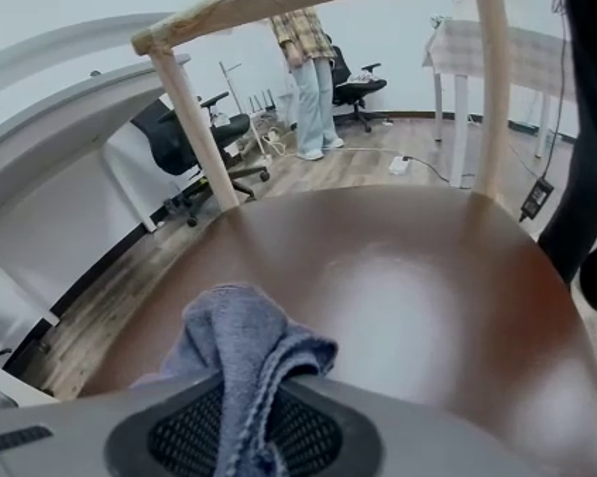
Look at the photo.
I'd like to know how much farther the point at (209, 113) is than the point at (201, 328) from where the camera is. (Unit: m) Around 1.176 m
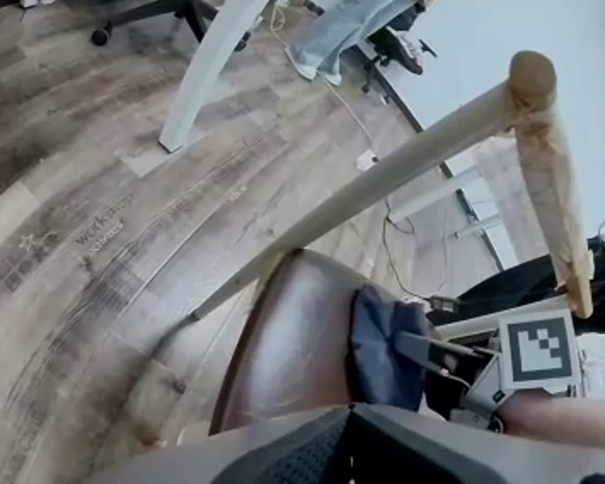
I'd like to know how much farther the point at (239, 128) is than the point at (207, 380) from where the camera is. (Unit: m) Around 0.411 m
